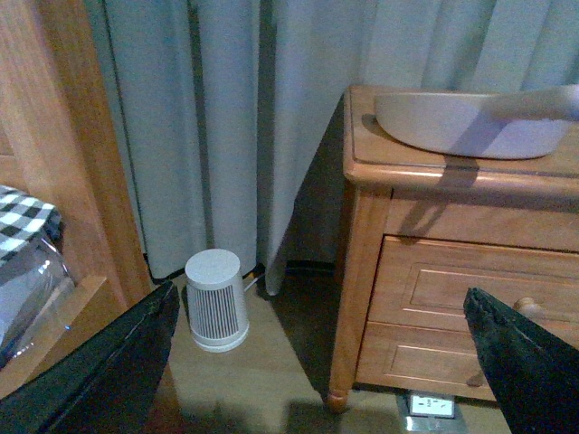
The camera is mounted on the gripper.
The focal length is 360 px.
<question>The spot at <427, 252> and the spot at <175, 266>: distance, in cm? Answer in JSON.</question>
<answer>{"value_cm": 66}</answer>
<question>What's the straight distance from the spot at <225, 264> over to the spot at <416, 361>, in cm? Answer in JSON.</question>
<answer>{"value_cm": 41}</answer>
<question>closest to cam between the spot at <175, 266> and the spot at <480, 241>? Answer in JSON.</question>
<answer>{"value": "spot at <480, 241>"}</answer>
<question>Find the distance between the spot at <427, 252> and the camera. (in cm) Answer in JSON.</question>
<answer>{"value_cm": 43}</answer>
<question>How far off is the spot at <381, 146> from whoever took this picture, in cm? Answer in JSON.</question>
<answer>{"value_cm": 41}</answer>
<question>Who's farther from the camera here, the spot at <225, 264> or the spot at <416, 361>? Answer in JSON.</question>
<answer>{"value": "spot at <225, 264>"}</answer>
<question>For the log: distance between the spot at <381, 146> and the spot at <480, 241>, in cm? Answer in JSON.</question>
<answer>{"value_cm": 16}</answer>
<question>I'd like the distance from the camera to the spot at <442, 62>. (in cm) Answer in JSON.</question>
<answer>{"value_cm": 64}</answer>
